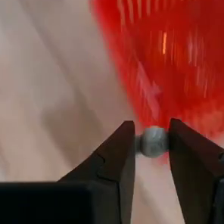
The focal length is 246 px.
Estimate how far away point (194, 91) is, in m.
0.199
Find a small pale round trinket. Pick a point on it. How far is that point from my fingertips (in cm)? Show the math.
Where the fingertips would meet: pixel (155, 130), depth ≈ 10.9 cm
Small pale round trinket: pixel (151, 141), depth ≈ 10.2 cm
Forward = object depth − fingertip depth = 10.2 − 10.9 = -0.7 cm
Right of the fingertips ≈ -0.2 cm
Down from the fingertips ≈ 0.3 cm
Total distance = √(forward² + right² + down²) = √((-0.7)² + (-0.2)² + 0.3²) = 0.8 cm
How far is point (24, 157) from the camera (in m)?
0.207
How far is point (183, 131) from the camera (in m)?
0.091
